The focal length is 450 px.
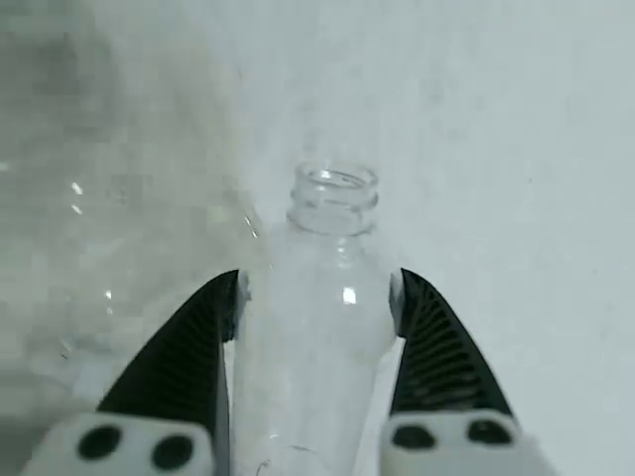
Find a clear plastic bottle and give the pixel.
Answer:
(316, 347)

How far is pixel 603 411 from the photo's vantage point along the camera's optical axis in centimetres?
27.1

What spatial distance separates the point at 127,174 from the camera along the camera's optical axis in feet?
0.71

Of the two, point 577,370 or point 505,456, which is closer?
point 505,456

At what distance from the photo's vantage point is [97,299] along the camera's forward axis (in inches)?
8.91

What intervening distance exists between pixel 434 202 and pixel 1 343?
232 mm

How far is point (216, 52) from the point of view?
211 mm

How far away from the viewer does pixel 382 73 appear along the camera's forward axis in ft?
0.72

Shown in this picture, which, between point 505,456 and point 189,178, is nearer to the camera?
point 505,456

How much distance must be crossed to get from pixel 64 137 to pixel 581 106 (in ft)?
0.84

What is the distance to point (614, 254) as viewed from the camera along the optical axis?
0.25 m

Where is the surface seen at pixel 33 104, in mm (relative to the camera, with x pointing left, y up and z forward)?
(138, 62, 209)

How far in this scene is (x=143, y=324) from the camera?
231 mm

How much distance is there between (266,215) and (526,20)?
0.16 m

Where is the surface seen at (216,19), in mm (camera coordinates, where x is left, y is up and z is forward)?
(52, 102, 208)

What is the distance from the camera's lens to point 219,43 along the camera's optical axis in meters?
0.21

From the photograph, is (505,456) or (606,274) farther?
(606,274)

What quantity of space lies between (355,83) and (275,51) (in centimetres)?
4.1
